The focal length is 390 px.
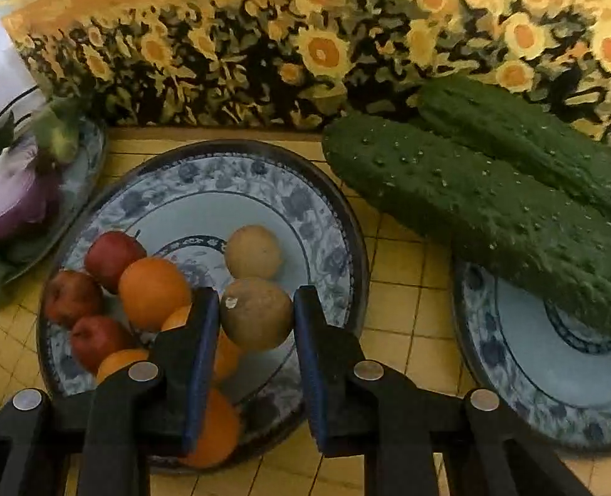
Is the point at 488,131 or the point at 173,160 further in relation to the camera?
the point at 173,160

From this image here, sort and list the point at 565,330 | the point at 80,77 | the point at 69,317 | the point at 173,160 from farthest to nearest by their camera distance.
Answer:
1. the point at 80,77
2. the point at 173,160
3. the point at 69,317
4. the point at 565,330

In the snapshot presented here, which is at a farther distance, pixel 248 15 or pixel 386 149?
pixel 248 15

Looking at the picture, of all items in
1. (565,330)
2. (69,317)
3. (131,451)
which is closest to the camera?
(131,451)

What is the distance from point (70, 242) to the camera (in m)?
0.202

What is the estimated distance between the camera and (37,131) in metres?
0.233

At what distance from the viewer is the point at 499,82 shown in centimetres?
16.4

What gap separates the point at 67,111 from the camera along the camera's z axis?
0.791ft

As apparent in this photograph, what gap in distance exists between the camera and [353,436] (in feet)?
0.233

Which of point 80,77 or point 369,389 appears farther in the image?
point 80,77

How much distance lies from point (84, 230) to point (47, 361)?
0.277ft

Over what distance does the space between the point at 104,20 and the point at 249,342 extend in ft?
0.737

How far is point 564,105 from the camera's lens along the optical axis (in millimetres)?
158

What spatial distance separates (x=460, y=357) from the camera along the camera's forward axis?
0.149 m

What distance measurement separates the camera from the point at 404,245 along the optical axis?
179 millimetres

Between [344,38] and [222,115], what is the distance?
0.346 ft

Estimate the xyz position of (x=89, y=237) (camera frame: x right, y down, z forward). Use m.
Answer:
(-0.129, -0.004, 0.205)

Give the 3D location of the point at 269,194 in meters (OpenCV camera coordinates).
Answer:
(-0.019, -0.028, 0.199)

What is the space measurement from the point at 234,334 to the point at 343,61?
147 mm

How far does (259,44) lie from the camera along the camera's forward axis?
18.9cm

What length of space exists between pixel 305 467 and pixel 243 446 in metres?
0.028

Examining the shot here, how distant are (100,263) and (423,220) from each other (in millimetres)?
149

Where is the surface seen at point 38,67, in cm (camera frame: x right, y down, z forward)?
(-23.2, -15.3, 24.9)
